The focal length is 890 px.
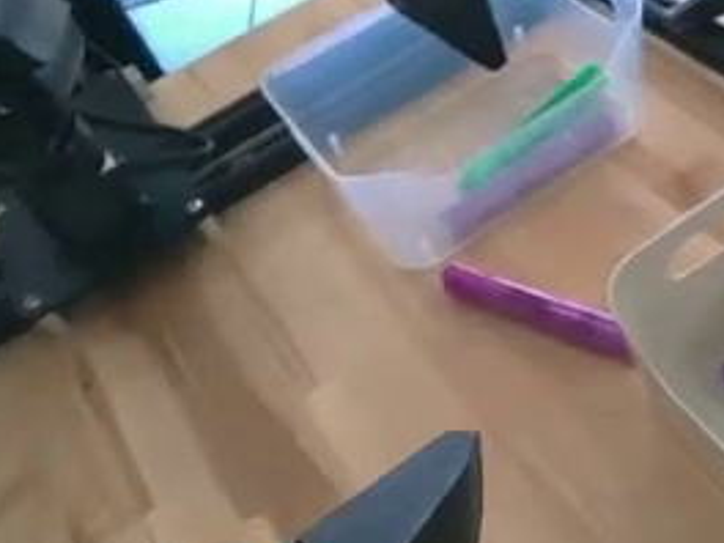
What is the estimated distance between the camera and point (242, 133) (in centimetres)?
63.5

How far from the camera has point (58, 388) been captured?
55.6 centimetres

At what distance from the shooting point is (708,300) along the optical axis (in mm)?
387

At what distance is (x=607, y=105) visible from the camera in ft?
1.63

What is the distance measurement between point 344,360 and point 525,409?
0.358 ft

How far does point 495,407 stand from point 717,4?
0.30m

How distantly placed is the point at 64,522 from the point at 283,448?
0.382ft

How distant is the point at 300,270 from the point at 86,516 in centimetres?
17.3

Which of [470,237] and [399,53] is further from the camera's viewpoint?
[399,53]

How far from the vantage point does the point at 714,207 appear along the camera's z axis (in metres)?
0.36

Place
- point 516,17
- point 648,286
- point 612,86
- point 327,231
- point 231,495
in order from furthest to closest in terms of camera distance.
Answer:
point 516,17, point 327,231, point 612,86, point 231,495, point 648,286

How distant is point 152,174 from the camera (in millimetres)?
600

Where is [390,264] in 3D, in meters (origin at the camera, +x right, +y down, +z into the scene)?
(0.019, -0.004, 0.526)

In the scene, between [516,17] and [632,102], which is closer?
[632,102]

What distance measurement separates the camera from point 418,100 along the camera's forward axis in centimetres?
61.6

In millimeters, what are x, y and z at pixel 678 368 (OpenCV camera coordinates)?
(147, 45, 396)

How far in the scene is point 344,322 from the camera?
510 mm

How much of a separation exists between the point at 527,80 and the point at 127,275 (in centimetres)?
28.2

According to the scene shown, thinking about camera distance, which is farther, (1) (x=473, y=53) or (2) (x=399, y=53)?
(2) (x=399, y=53)

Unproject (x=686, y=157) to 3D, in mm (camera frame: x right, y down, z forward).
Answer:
(188, -67, 495)

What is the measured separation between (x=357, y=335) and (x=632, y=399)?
6.26 inches

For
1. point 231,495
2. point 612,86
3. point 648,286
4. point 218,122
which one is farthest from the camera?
point 218,122

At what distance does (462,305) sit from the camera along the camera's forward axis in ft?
1.59
